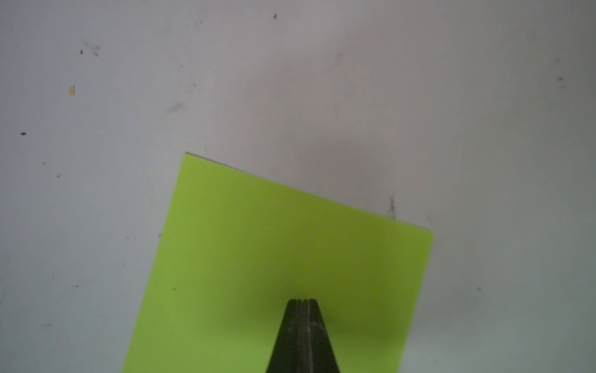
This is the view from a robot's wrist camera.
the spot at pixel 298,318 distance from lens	8.2 centimetres.
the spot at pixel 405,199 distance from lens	9.5 centimetres.
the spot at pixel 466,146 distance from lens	9.3 centimetres.
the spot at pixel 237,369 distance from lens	10.3 centimetres.
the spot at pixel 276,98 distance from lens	10.5 centimetres.
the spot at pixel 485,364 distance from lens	8.8 centimetres.
